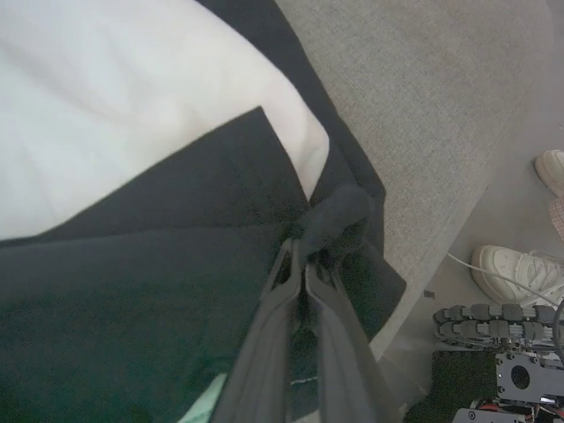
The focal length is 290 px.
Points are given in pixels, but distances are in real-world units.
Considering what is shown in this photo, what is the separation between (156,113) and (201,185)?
3.4 centimetres

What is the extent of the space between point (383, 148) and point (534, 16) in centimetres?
23.5

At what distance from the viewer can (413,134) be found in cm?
15.6

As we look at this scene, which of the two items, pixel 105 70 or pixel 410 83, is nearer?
pixel 105 70

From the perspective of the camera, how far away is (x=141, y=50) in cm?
12.1

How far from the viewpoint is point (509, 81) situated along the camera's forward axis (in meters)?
0.187

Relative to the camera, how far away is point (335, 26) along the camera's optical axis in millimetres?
166

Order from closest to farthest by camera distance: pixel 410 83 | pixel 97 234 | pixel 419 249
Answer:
pixel 97 234, pixel 419 249, pixel 410 83

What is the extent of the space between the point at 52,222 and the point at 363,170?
0.130 m

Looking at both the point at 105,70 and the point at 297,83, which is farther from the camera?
the point at 297,83

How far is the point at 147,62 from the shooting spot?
0.396ft

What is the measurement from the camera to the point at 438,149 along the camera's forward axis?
158 mm

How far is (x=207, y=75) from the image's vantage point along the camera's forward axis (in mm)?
123

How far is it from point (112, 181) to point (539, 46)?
0.320m

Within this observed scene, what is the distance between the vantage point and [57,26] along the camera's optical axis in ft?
0.402

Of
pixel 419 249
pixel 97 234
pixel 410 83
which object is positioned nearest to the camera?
pixel 97 234

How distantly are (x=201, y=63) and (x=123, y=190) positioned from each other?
0.061 metres

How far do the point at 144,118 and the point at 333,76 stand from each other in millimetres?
97

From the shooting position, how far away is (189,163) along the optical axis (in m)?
0.116

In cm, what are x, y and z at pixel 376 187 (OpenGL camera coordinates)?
(4.8, 1.2, -14.2)

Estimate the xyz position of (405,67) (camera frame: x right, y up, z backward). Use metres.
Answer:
(0.076, 0.090, -0.169)

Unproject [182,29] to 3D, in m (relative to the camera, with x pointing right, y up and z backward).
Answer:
(-0.043, 0.079, -0.126)

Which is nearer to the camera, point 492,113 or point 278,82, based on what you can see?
point 278,82
